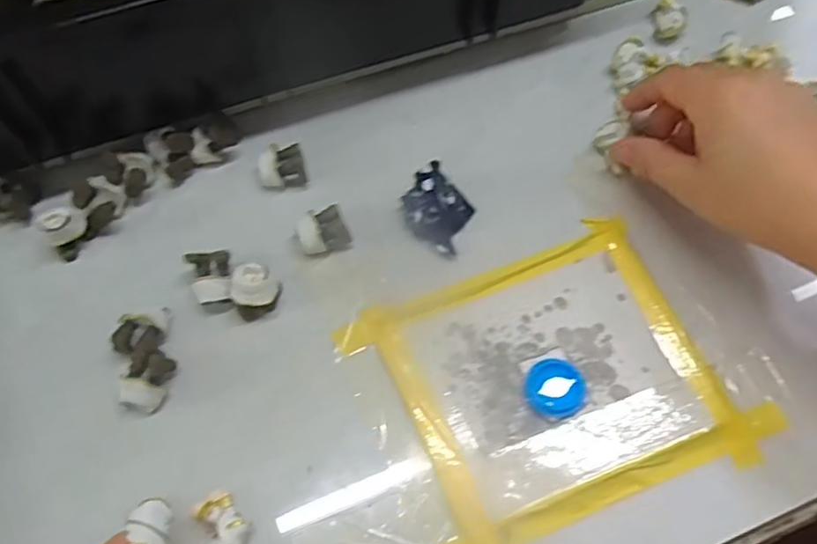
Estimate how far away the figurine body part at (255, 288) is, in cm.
32.8
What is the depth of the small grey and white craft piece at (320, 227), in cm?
34.3
